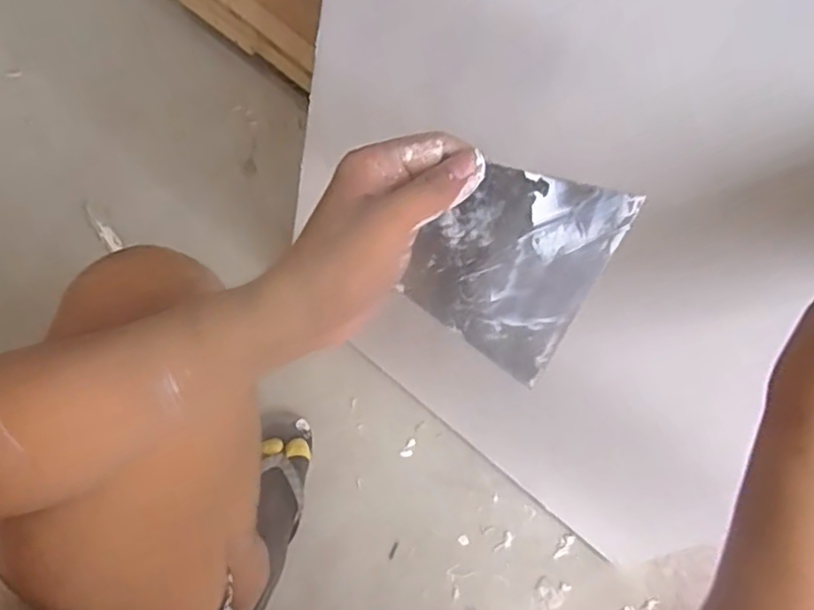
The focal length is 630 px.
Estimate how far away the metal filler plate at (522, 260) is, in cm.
33.4
